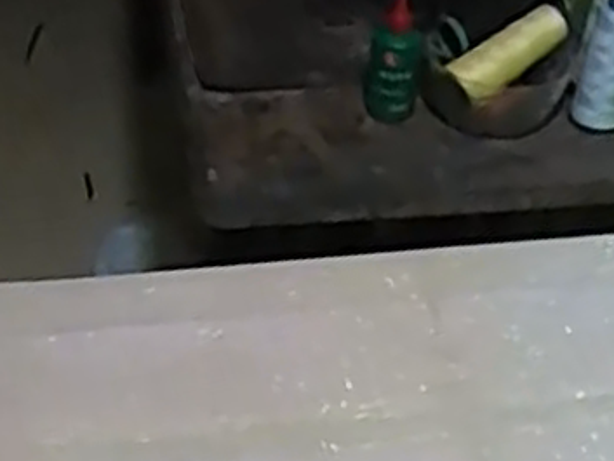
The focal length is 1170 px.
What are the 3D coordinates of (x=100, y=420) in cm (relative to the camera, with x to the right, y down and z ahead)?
(-12.7, 11.6, 71.0)

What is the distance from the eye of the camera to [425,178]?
91.8 centimetres

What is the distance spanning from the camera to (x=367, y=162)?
0.926 meters

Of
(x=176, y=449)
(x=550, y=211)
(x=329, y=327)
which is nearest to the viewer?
(x=176, y=449)

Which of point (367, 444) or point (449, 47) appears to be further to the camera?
point (449, 47)

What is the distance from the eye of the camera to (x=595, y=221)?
2.968 feet

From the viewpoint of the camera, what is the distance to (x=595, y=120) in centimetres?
98.0

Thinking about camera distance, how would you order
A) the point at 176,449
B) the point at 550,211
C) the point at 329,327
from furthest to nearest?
the point at 550,211
the point at 329,327
the point at 176,449

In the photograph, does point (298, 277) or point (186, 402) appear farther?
point (298, 277)

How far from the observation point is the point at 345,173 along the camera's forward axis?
92.9 cm

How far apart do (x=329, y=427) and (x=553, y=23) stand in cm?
42.2

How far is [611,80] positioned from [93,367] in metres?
0.481

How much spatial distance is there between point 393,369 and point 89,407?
7.56 inches

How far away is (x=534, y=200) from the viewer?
3.001 ft

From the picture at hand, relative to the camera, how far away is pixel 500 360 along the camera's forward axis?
752 millimetres

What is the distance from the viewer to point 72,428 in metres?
0.702

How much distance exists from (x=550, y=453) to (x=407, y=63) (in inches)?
14.83

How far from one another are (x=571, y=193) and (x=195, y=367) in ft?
1.114

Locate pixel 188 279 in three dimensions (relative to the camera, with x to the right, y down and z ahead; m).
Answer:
(-0.081, 0.033, 0.800)

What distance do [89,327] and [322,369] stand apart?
0.517 ft

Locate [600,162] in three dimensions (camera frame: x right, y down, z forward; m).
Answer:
(0.226, -0.052, 0.916)

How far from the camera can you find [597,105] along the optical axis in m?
0.968

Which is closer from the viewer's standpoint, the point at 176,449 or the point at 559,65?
the point at 176,449
